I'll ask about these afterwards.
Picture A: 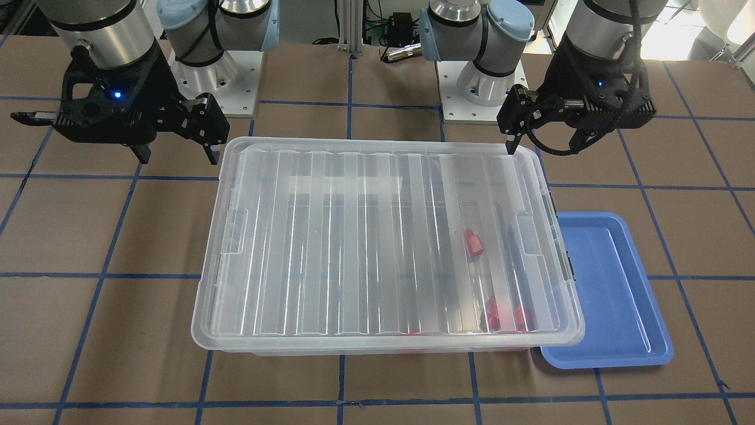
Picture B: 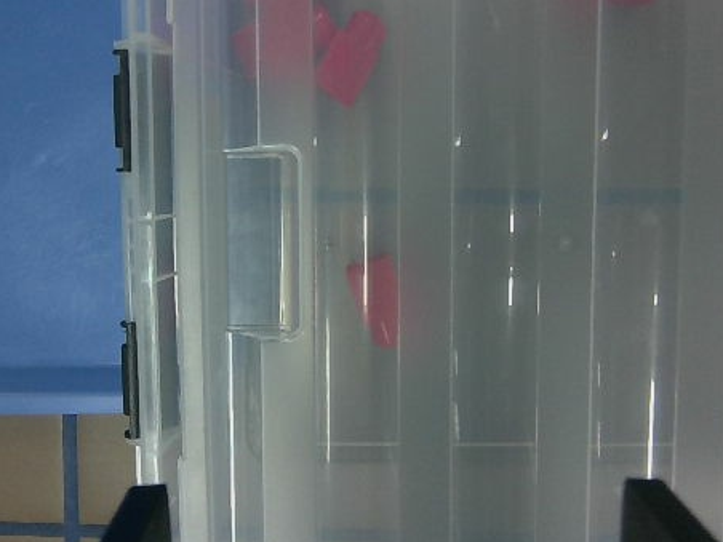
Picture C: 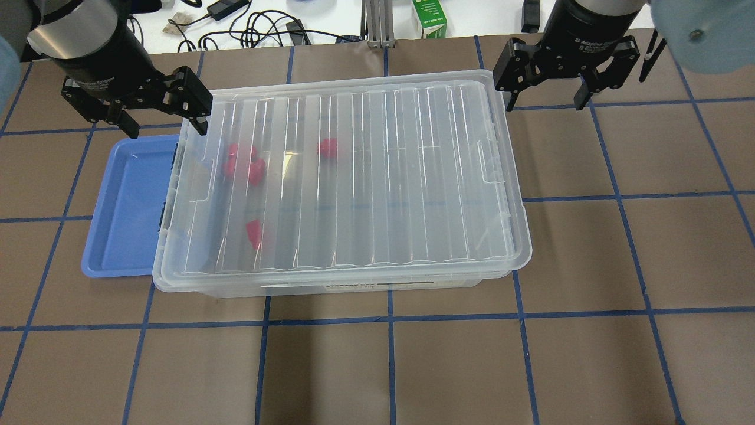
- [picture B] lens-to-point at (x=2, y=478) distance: 51.4 centimeters
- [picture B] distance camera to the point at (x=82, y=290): 49.4 centimeters
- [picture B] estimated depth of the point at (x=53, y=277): 49.3 centimeters
